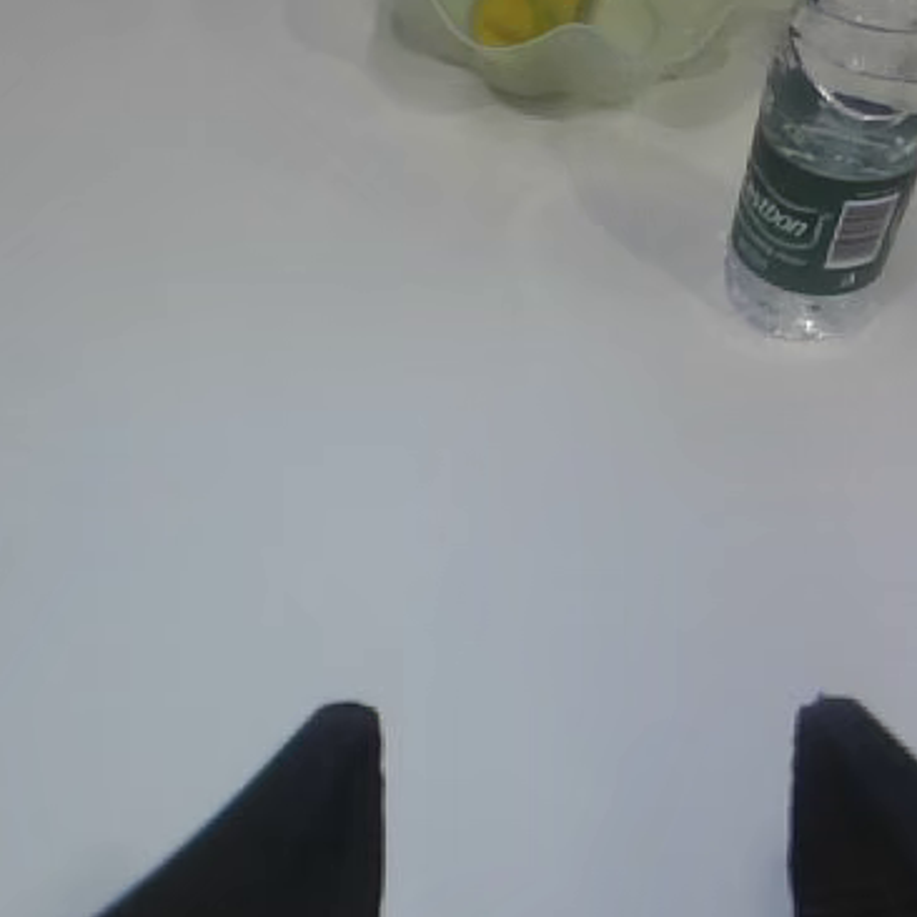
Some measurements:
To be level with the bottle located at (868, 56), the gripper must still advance 303 mm.
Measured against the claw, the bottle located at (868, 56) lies right.
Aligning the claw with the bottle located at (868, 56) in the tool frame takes 89 mm right and 54 mm up.
